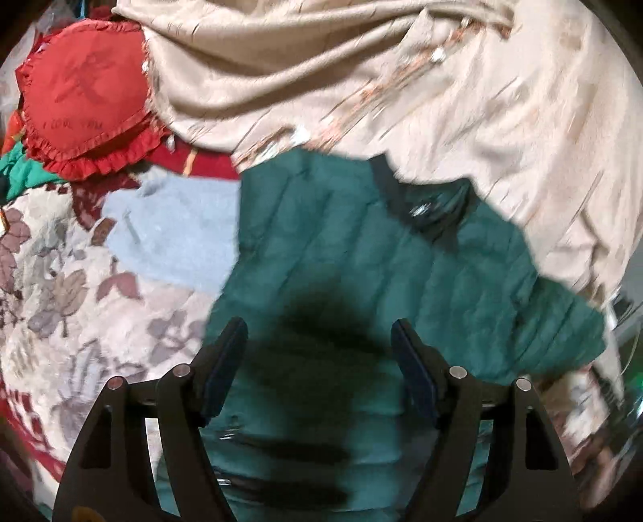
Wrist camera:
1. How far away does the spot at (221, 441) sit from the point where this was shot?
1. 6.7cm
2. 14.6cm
2
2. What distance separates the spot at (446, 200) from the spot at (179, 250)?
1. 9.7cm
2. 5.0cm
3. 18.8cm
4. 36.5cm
4
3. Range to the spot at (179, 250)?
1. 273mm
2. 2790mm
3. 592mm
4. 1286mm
1
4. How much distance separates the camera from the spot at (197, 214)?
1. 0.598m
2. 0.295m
2
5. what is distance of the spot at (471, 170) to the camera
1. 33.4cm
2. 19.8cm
1
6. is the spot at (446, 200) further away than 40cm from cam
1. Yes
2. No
2
